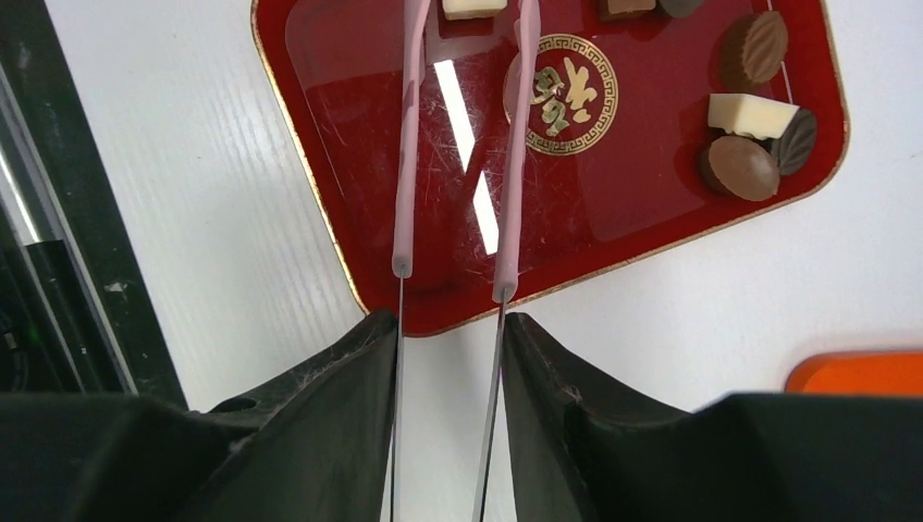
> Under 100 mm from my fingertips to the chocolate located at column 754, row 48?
no
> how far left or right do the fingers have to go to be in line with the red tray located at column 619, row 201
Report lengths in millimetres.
right: 81 mm
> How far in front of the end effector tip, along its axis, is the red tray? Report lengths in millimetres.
about 86 mm
